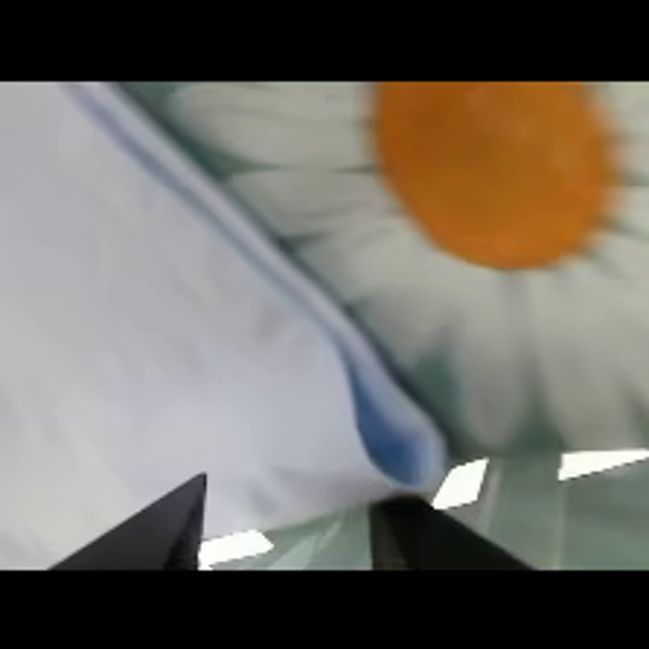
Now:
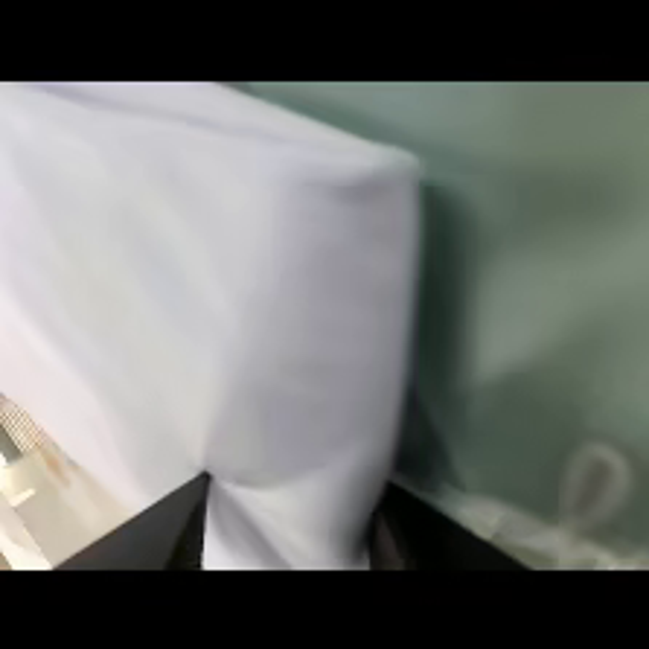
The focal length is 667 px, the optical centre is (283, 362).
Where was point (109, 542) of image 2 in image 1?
on the gripper
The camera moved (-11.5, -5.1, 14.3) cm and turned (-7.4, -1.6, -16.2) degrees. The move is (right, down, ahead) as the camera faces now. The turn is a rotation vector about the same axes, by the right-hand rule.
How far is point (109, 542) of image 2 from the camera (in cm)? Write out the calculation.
Match in image 1: it moves with the camera, so can't triangulate
Depth by eye ≈ 14.0 cm
